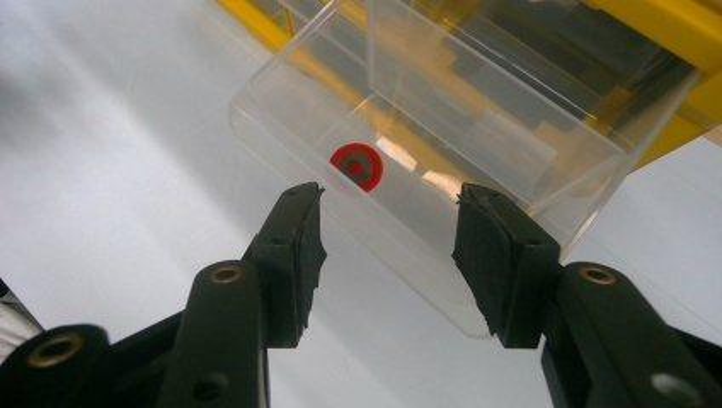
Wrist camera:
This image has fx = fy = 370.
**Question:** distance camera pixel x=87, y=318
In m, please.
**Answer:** roughly 0.292 meters

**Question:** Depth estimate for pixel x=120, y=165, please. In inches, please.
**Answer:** roughly 13.0 inches

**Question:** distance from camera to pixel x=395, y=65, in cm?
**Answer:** roughly 17.9 centimeters

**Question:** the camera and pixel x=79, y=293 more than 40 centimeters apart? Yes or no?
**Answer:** no

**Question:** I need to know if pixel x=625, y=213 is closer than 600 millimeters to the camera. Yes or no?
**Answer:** yes

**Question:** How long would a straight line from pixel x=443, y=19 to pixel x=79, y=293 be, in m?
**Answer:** roughly 0.343 meters

